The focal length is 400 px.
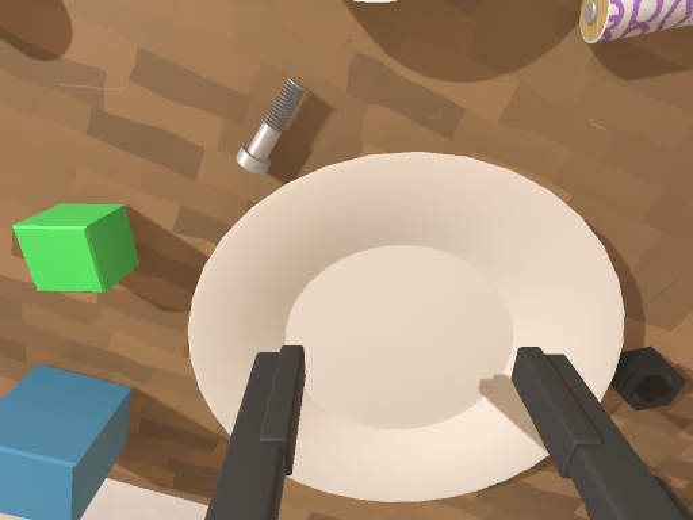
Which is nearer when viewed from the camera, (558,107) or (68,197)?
(558,107)

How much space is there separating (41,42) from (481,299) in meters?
0.201

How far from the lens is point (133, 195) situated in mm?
169

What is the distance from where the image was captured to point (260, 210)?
0.498 ft

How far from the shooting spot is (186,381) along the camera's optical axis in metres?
0.213

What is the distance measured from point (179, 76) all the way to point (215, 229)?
61mm

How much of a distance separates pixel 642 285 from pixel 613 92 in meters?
0.087

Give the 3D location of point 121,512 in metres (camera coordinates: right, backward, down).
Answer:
(-0.896, -1.583, 1.003)

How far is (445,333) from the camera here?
0.189 metres

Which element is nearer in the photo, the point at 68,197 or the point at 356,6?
the point at 356,6

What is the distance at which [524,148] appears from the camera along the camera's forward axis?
0.155 m

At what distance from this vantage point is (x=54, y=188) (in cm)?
16.9

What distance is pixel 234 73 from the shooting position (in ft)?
0.483

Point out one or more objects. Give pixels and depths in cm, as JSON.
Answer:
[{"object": "nut", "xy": [649, 387], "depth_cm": 19.7}, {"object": "block", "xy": [58, 442], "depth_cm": 17.9}, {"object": "cube", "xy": [77, 247], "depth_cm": 14.9}, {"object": "bolt", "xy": [271, 130], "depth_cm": 14.6}, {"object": "plate", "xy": [406, 318], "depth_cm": 18.6}]

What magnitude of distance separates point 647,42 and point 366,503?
0.272m

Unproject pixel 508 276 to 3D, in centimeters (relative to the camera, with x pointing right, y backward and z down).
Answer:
(7.0, -17.2, 0.7)

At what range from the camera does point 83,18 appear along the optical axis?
14.1cm

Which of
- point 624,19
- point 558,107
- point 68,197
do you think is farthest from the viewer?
point 68,197
